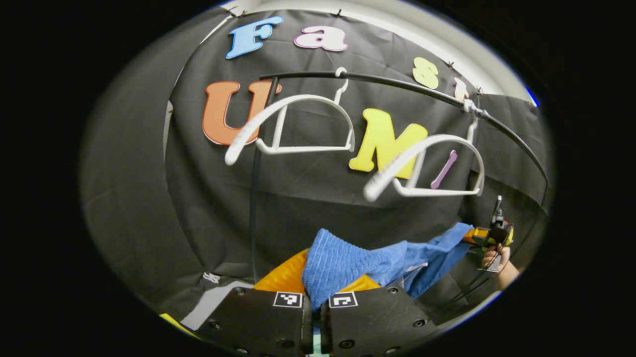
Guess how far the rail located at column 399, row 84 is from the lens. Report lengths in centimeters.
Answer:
18.3 cm
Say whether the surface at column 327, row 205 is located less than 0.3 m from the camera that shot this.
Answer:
No
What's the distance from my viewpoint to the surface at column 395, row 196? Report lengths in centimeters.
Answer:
66.1 cm
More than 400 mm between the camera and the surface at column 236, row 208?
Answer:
Yes
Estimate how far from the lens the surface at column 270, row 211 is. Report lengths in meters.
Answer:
0.615 m
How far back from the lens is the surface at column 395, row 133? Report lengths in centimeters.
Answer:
56.8 cm
